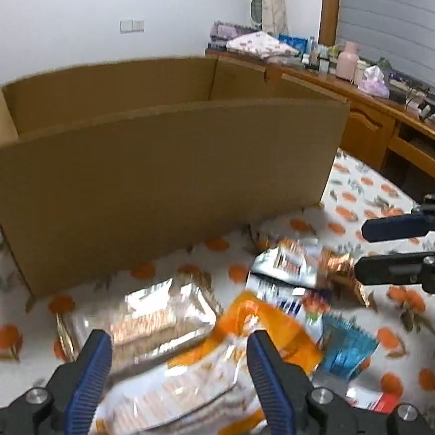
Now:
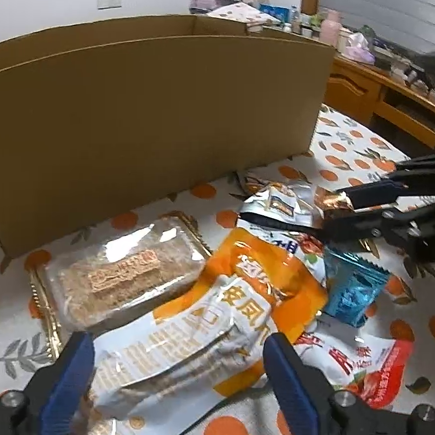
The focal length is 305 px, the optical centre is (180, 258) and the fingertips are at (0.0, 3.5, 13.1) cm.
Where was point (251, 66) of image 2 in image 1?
[268, 130]
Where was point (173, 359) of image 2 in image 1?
[183, 408]
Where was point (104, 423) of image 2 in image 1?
out of view
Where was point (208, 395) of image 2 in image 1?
out of view
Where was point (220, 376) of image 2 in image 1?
[222, 423]
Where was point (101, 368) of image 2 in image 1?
[121, 412]
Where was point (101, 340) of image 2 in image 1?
[121, 387]
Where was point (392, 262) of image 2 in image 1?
[388, 318]
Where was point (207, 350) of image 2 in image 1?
[213, 402]
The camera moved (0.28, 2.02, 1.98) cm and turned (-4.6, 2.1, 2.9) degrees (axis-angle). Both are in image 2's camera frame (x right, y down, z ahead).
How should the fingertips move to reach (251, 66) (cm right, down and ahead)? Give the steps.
In image 1: (268, 130)
Lens distortion: too large to triangulate
Depth by eye: about 18.0 cm
Right of the camera: about 5.0 cm
Down from the camera: about -13.6 cm
From the fingertips = (right, down, depth) - fingertips = (5.0, -13.6, 18.0) - (0.0, 3.5, 13.1) = (5.0, -17.1, 4.9) cm
Between the fingers? no
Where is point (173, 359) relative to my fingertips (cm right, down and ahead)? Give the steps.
In image 1: (183, 408)
Lens distortion: too large to triangulate
Depth by eye: about 12.2 cm
Right of the camera: about -0.3 cm
Down from the camera: about 4.2 cm
From the fingertips = (right, down, depth) - fingertips = (-0.3, 4.2, 12.2) - (0.0, 3.5, 13.1) = (-0.3, 0.7, -0.9) cm
Between the fingers? yes
